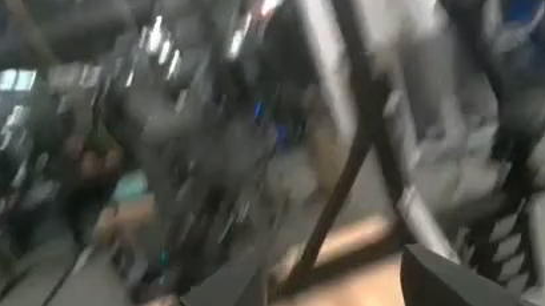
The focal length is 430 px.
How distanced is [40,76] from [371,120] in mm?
4087

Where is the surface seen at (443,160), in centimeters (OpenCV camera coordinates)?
(99.9, 4.2, 246.9)

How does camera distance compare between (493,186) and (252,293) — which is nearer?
(252,293)

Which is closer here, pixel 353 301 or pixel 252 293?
pixel 252 293

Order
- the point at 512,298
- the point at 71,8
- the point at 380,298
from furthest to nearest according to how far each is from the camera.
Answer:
the point at 71,8
the point at 380,298
the point at 512,298

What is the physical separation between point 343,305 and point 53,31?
13.525 ft

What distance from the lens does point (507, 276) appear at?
77.3 centimetres

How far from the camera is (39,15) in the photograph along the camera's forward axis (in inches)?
156.93

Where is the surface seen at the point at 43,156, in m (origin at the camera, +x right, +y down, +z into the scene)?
(-2.138, 0.039, 4.171)

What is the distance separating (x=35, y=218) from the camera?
14.017 feet

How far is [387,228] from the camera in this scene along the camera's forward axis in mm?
799

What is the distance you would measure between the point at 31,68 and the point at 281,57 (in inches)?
92.50

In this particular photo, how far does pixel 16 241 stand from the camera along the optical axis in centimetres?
431.0

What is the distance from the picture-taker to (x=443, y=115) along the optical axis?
2.461 m

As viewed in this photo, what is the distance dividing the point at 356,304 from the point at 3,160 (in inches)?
174.23

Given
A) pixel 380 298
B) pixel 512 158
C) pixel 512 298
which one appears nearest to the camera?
pixel 512 298

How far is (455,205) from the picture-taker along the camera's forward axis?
2.630 ft

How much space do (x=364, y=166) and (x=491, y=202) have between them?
0.821 feet

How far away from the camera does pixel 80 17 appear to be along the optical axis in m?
3.982

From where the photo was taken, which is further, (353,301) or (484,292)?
(353,301)

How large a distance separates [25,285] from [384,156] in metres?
4.363

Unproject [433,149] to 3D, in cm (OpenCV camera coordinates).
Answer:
(95.0, -2.0, 249.1)

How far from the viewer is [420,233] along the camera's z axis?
0.700 metres
